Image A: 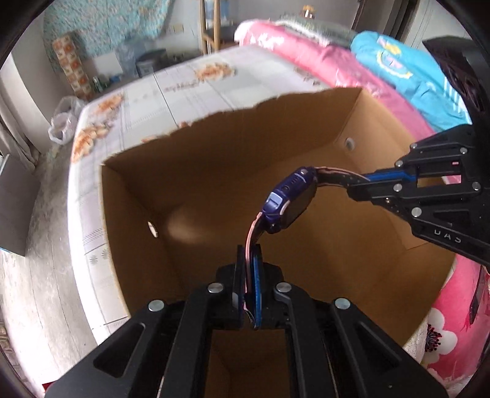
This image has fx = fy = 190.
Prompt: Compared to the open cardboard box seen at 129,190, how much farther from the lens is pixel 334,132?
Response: The camera's distance to pixel 334,132 is greater than its distance to the open cardboard box seen at 129,190 by 9.7 cm.

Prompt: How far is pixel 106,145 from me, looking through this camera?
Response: In camera coordinates, pixel 106,145 has a depth of 25.8 cm.

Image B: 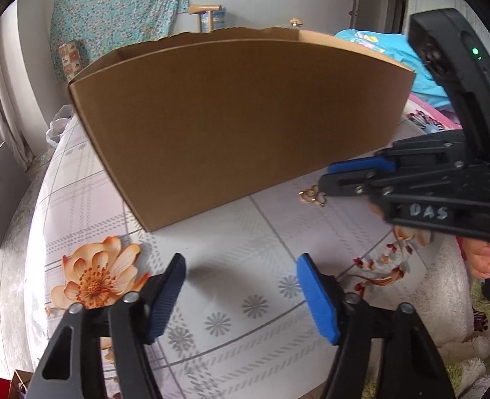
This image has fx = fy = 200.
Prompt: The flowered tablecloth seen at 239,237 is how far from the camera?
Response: Measured from the camera, the flowered tablecloth seen at 239,237 is 13.6 cm away.

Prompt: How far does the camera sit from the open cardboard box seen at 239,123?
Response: Judging by eye, the open cardboard box seen at 239,123 is 10.2 cm from the camera.

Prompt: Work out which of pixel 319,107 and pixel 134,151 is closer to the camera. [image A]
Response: Between pixel 134,151 and pixel 319,107, the nearer to the camera turns out to be pixel 134,151.

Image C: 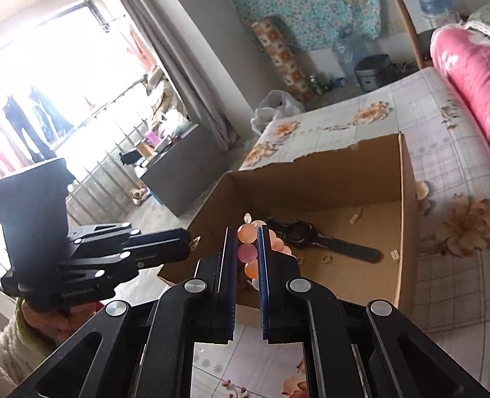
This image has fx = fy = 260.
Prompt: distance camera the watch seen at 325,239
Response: In this image, the depth of the watch seen at 325,239 is roughly 37.3 cm.

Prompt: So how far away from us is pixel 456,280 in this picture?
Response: Relative to the camera, pixel 456,280 sits at a depth of 20.1 cm.

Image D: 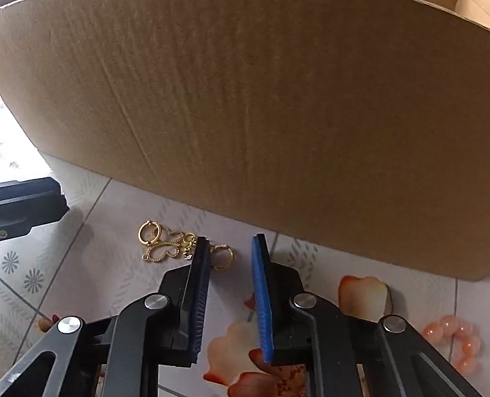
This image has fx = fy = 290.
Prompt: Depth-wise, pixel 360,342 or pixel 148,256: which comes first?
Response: Comparing how far pixel 360,342 and pixel 148,256 are from the camera, the nearer is pixel 360,342.

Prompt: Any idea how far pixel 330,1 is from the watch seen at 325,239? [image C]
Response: The distance of pixel 330,1 from the watch seen at 325,239 is about 199.5 cm.

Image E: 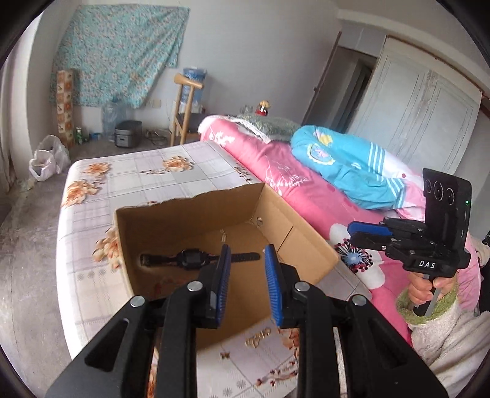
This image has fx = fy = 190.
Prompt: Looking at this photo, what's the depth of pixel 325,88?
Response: The range from the camera to pixel 325,88 is 231.8 cm.

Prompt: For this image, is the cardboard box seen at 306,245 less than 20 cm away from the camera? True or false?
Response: false

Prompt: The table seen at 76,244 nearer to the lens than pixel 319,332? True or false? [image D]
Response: false

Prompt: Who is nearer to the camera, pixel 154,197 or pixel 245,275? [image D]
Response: Of pixel 154,197 and pixel 245,275, the lower depth value goes to pixel 245,275.

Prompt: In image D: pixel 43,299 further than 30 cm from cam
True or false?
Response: false

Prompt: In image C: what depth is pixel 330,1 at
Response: The depth of pixel 330,1 is 149.1 cm.

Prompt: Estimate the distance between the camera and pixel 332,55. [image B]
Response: The distance between the camera and pixel 332,55 comes out to 8.6 cm.

